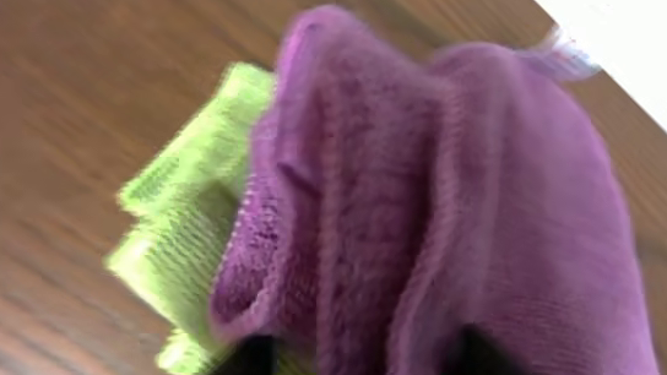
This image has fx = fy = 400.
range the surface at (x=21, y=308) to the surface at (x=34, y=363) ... 17 mm.
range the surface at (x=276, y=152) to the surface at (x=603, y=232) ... 105 mm.
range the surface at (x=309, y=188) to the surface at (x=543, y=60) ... 191 mm.
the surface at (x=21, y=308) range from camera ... 128 mm.
